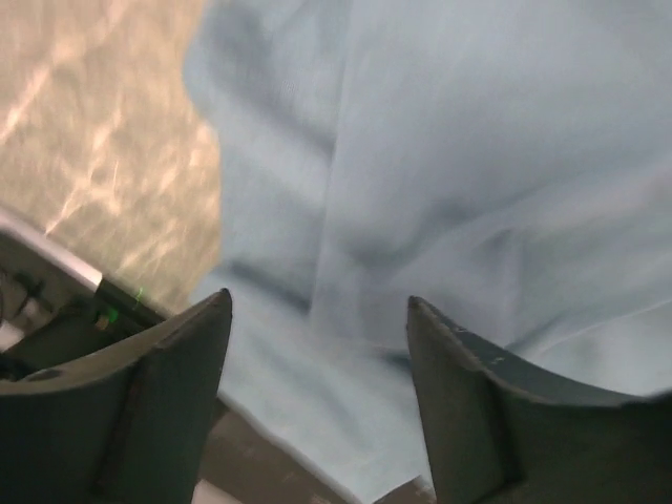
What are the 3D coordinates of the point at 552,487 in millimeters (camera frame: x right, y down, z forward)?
(30, 32, 56)

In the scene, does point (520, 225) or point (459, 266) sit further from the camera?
point (459, 266)

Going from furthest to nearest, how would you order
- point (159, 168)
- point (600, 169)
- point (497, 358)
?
point (159, 168), point (600, 169), point (497, 358)

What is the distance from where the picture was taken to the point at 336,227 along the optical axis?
0.748 feet

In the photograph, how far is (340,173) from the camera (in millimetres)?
216

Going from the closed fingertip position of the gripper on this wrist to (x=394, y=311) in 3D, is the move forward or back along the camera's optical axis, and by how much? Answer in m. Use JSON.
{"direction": "forward", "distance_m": 0.090}

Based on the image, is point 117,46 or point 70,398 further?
point 117,46

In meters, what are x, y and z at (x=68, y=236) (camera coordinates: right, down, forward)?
(-0.176, -0.012, 0.269)

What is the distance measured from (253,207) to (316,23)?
9.9 centimetres

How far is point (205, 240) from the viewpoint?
0.817ft

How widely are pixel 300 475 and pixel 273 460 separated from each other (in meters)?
0.023

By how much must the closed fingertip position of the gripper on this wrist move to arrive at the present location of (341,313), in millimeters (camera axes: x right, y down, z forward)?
(10, 18, 98)

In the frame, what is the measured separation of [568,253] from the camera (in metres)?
0.199

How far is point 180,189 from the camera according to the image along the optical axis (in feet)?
0.785

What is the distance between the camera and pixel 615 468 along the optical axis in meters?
0.044

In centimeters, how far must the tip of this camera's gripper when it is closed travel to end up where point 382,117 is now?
10.2

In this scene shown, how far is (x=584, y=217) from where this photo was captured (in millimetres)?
189

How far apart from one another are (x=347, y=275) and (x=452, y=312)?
63 millimetres

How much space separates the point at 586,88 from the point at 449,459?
0.162 metres

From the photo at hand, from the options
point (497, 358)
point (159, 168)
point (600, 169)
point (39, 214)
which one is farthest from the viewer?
point (39, 214)

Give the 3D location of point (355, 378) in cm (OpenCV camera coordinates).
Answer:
(1.3, 7.9, 26.1)

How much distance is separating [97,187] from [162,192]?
0.045 metres

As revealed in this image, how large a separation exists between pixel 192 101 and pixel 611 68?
0.646ft

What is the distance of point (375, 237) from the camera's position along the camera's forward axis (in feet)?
0.741

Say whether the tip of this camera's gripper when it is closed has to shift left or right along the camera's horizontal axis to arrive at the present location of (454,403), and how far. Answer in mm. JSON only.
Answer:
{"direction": "right", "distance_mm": 33}

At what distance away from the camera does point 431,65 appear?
0.183 meters

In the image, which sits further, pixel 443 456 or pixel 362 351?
pixel 362 351
